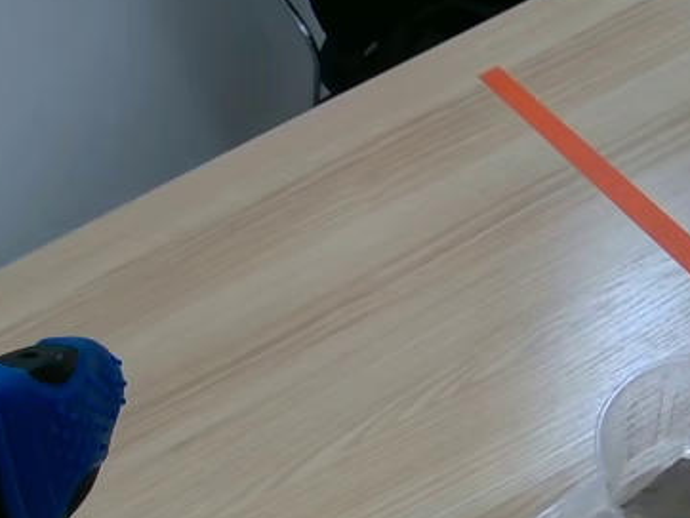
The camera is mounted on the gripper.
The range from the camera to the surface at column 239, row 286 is 0.55 m.
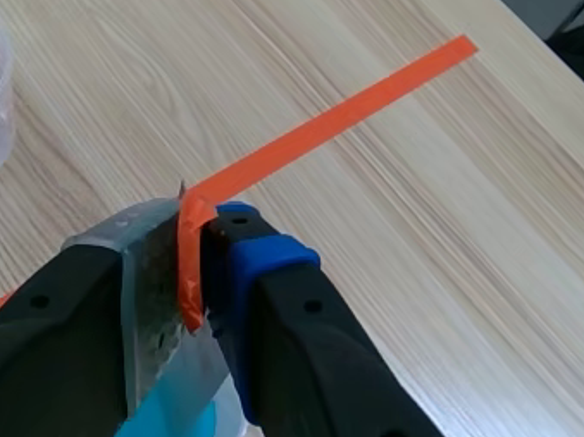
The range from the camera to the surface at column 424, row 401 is 0.42 m.
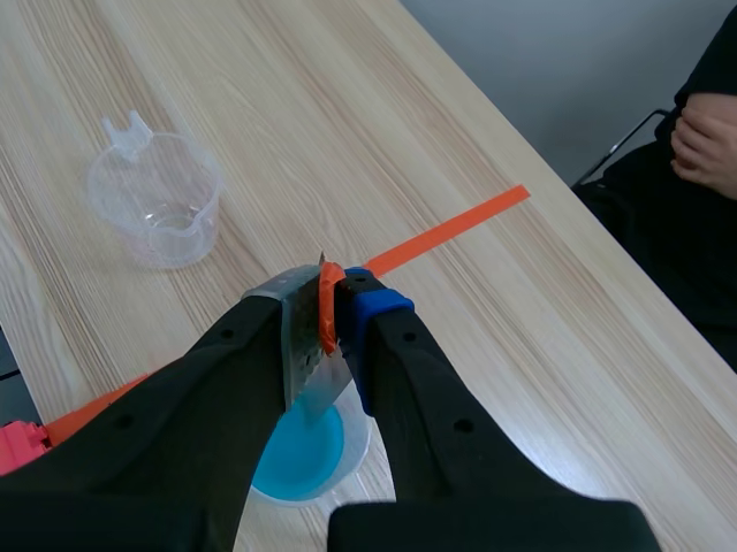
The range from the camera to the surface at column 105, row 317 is 0.37 m.
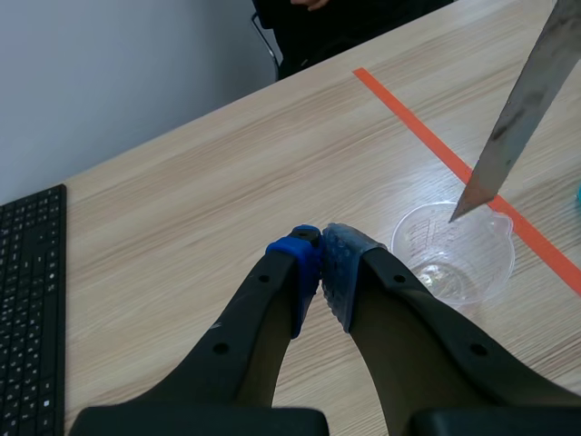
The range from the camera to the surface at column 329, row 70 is 0.61 m.
